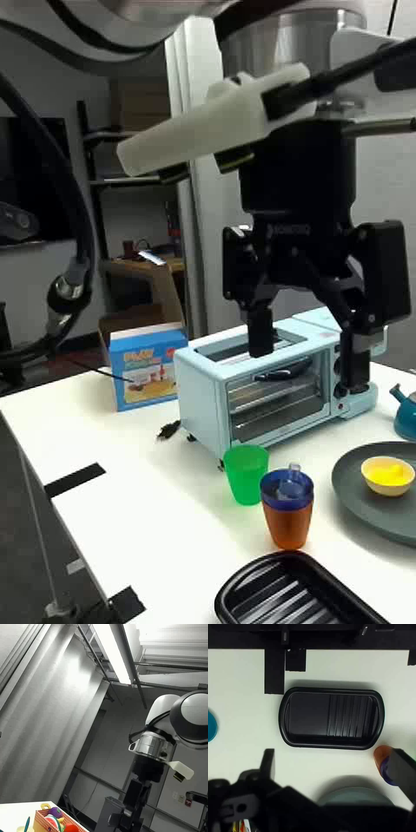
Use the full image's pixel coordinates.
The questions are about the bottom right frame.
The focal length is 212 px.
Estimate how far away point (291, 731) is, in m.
0.563
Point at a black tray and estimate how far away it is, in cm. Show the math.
Location: (309, 715)
Endpoints: (278, 716), (384, 720)
Span in the image = sqrt((384 - 278)**2 + (720 - 716)**2) = 106 px
Physical span ~ 25.6 cm
Depth = focal length * physical span / span in the image = 212 * 25.6 / 106 = 51.2 cm
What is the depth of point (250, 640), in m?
0.554
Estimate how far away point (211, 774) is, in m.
0.618
